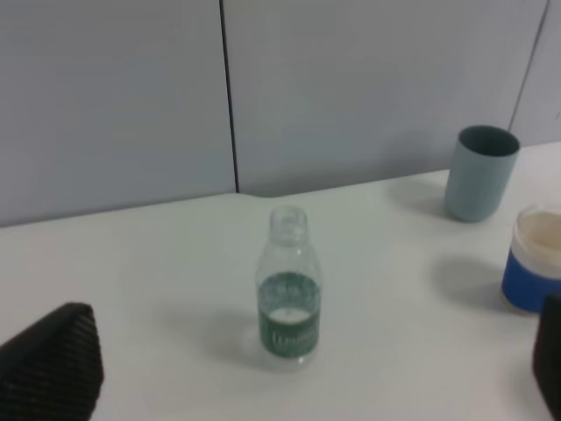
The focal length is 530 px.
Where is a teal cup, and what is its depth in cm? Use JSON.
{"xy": [486, 153], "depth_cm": 70.6}
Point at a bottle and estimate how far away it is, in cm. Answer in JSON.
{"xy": [289, 271], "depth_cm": 45.6}
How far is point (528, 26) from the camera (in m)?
0.709
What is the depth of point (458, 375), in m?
0.507
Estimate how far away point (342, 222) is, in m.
0.712
